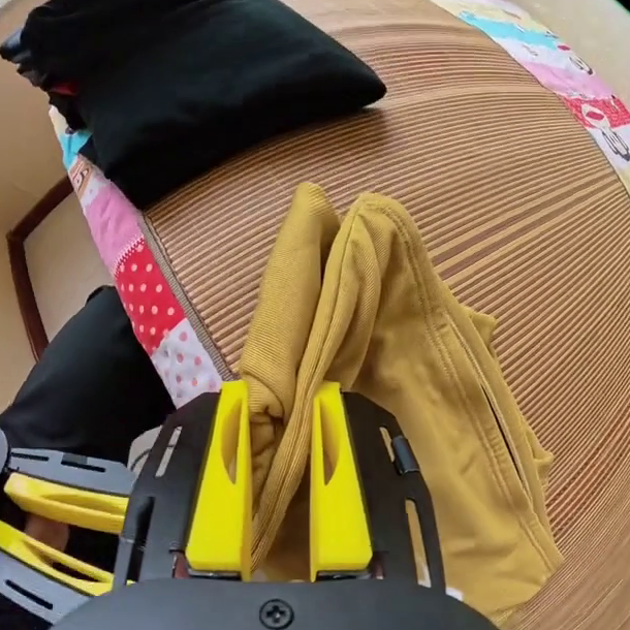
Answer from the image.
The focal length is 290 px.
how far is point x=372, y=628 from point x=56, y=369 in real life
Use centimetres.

approximately 36.9 centimetres

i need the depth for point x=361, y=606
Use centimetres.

approximately 3.4 centimetres

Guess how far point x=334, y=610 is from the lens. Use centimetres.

approximately 3.3 centimetres

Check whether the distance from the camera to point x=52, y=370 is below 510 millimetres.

yes

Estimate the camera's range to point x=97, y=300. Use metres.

approximately 0.288 metres

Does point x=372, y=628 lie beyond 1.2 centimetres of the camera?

yes

